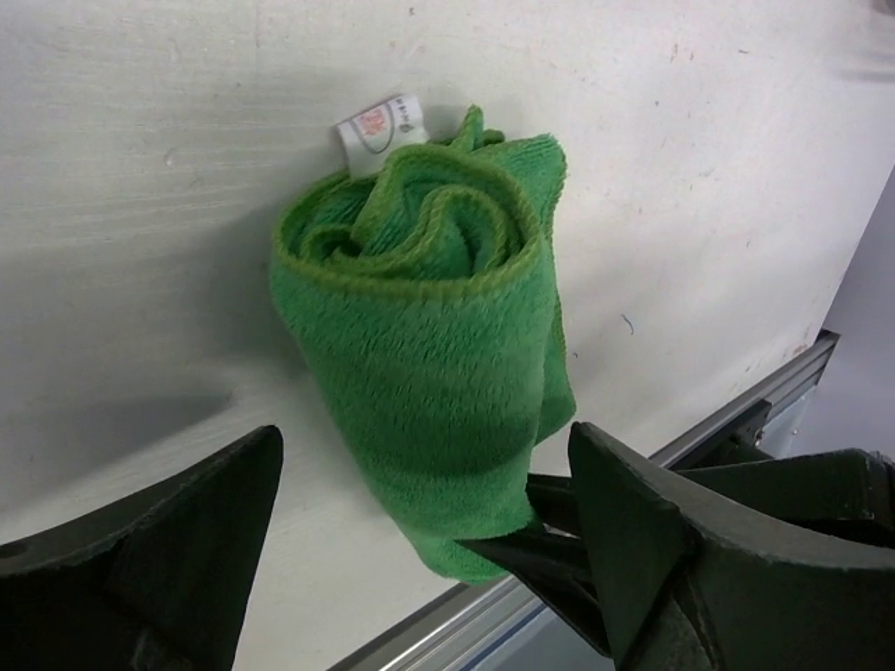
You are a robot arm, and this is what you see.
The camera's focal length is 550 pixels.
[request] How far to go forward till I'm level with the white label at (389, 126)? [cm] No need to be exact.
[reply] about 7 centimeters
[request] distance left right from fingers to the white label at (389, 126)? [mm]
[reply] 11 millimeters to the left
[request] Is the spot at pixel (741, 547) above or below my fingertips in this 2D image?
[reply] below
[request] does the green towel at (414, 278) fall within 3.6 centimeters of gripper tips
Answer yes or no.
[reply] no
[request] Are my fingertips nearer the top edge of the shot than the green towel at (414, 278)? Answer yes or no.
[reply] no
